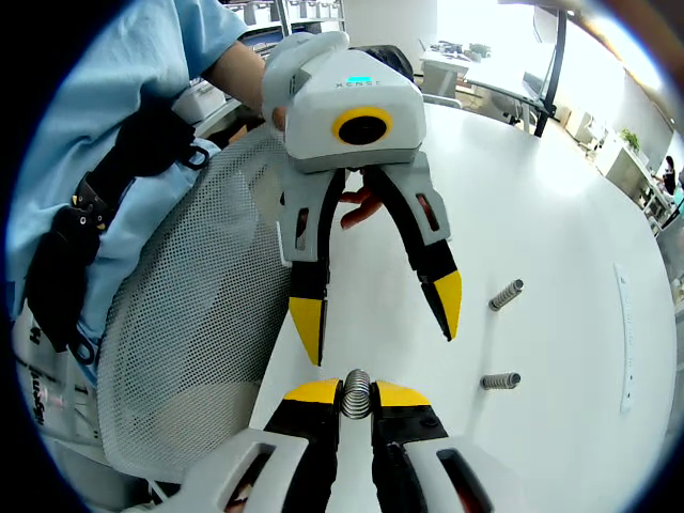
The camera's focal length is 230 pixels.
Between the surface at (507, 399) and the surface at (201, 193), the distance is 402 millimetres.
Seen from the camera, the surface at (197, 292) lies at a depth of 202 millimetres.
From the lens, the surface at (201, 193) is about 195 millimetres away.
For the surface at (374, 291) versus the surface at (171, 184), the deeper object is the surface at (374, 291).
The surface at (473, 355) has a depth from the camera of 206 millimetres.
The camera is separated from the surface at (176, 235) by 180 millimetres.
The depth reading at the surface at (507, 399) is 175 millimetres.
